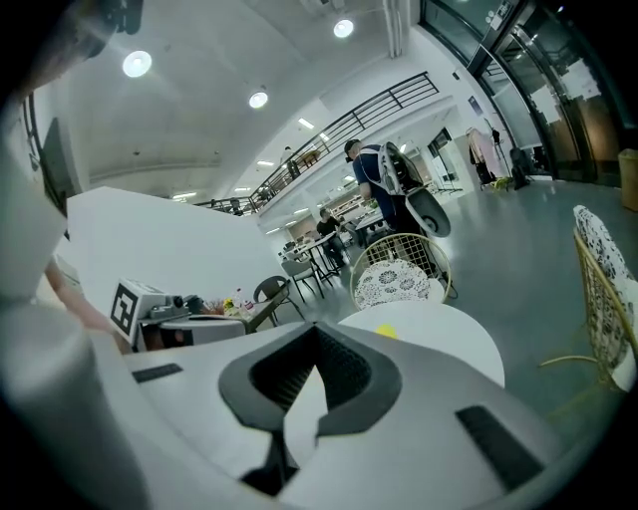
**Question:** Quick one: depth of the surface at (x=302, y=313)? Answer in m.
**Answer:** About 2.204 meters.

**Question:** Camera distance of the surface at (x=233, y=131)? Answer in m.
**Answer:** About 3.710 meters.

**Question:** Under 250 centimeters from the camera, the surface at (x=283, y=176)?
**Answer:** No.

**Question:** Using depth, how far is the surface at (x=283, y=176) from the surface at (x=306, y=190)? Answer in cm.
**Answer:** About 119.4 centimeters.

